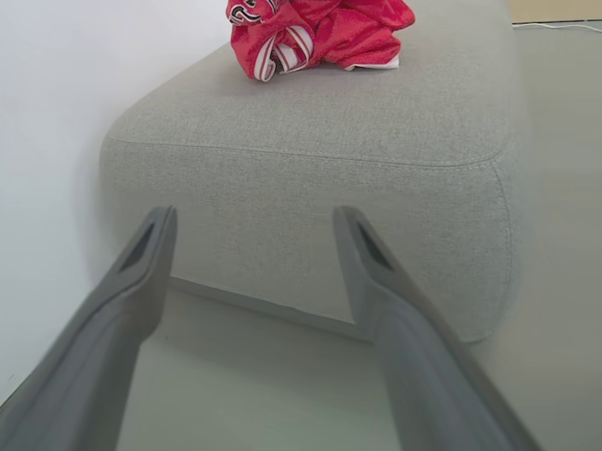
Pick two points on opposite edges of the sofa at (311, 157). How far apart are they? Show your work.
Physical size ≈ 51.0 cm
Edges: (99, 157), (532, 157)
Size in the image = 532 - 99 = 433 px
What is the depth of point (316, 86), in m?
0.46
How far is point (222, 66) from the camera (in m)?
0.58
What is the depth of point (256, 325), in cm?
61.9
